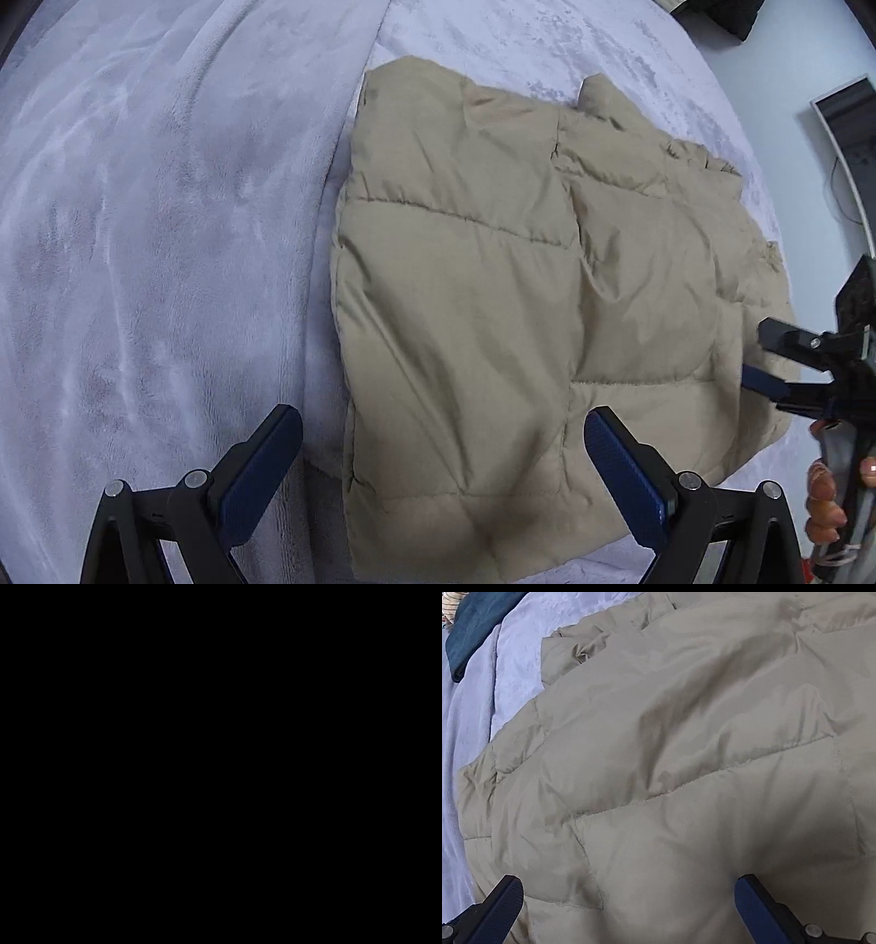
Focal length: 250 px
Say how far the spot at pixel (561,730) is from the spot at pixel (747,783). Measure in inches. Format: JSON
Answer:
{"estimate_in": 4.3}
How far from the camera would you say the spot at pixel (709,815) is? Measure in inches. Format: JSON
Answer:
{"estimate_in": 4.2}
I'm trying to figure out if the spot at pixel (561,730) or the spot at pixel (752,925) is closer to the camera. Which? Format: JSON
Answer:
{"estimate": "spot at pixel (752,925)"}
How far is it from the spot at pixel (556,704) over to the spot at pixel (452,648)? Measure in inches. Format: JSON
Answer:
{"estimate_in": 24.9}
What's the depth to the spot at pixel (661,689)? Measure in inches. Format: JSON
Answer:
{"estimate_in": 4.7}
